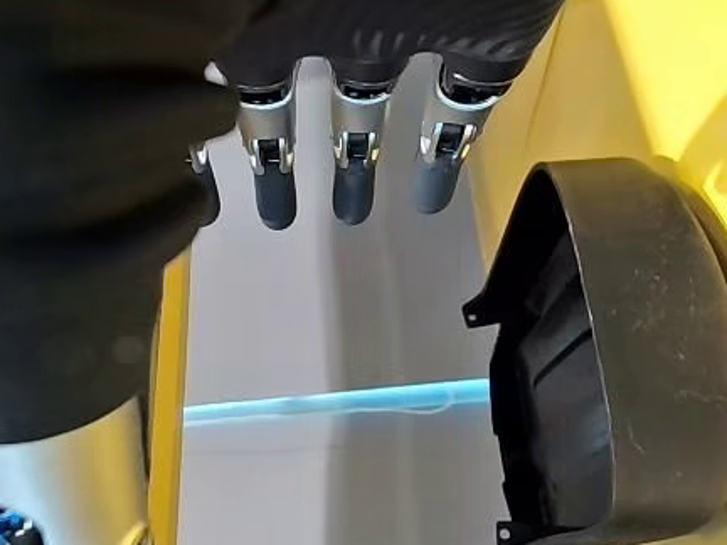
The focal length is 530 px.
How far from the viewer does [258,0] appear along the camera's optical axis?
2.43 inches

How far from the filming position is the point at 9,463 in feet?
0.223

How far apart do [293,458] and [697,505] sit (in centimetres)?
74.7

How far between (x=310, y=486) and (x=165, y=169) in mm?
818

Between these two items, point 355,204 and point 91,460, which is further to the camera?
point 355,204

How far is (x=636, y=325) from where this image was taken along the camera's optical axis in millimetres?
151

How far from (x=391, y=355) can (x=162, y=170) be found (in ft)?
2.730

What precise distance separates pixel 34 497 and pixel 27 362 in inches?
1.01

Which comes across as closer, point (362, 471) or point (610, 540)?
point (610, 540)

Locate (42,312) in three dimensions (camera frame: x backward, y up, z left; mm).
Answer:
(-57, -4, 36)

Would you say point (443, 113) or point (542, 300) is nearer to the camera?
point (443, 113)

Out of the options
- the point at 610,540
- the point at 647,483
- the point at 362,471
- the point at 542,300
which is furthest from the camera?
the point at 362,471

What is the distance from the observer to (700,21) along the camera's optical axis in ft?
0.585

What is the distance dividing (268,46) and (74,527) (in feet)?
0.263

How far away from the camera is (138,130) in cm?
5.6

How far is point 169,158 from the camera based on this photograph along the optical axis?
61mm

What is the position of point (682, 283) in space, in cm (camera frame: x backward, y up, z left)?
(-15.5, -0.3, -8.8)

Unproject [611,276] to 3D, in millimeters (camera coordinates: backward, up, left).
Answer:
(-157, -2, -70)

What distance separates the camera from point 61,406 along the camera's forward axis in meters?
0.066

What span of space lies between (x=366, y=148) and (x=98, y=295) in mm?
123

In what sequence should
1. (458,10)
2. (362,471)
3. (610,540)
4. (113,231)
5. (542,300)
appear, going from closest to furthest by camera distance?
1. (113,231)
2. (458,10)
3. (610,540)
4. (542,300)
5. (362,471)

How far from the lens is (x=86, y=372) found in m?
0.065

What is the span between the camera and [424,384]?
33.35 inches
